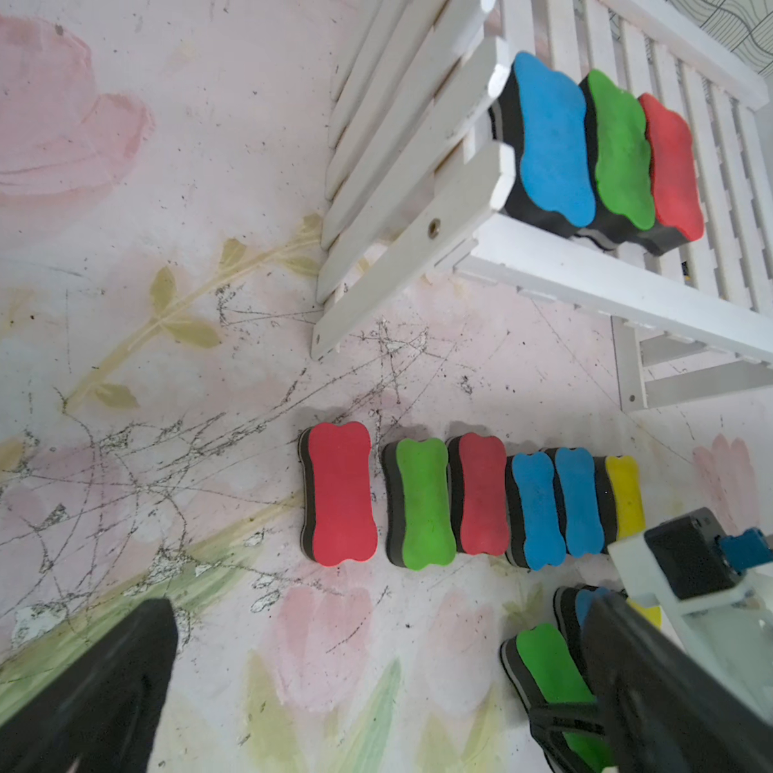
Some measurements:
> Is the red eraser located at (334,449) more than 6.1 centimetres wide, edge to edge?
No.
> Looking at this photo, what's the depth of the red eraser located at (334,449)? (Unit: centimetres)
24.2 centimetres.
